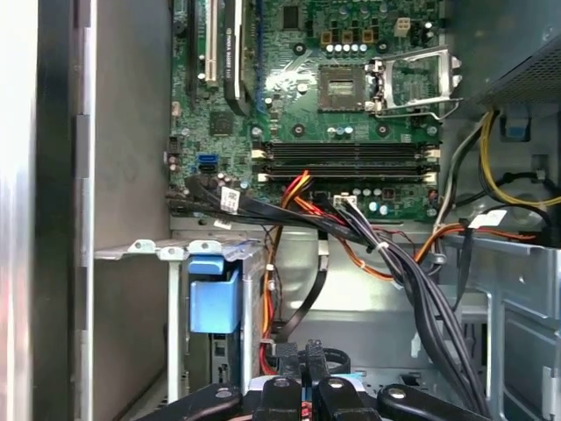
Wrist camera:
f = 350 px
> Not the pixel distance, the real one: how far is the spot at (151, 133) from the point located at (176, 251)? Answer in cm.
15 centimeters.
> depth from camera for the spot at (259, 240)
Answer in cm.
30 centimeters.
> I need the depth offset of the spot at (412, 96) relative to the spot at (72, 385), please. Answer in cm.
14 centimeters.
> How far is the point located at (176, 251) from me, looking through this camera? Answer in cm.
18 centimeters.
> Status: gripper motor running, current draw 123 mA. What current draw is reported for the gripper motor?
123 mA
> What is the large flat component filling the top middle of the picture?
It is a computer motherboard.
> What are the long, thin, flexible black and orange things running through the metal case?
Cables
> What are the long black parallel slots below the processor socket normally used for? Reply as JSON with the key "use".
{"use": "holding memory (RAM) modules"}
